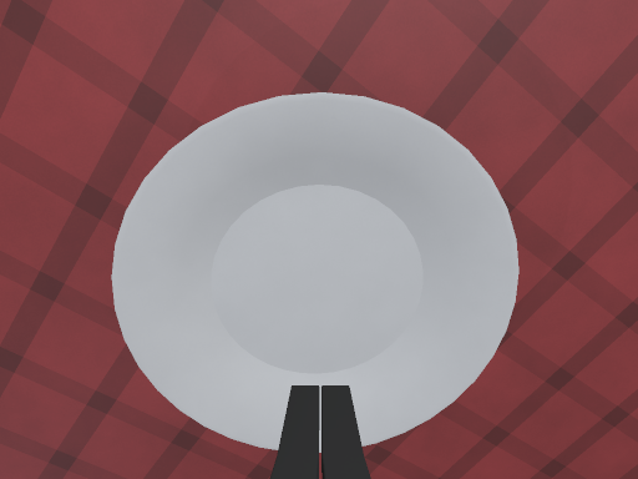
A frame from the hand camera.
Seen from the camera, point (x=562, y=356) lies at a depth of 10.0 inches.
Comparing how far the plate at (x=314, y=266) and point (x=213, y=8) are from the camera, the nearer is point (x=213, y=8).
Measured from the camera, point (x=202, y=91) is 7.4 inches away.
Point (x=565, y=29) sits 7.3 inches from the camera.
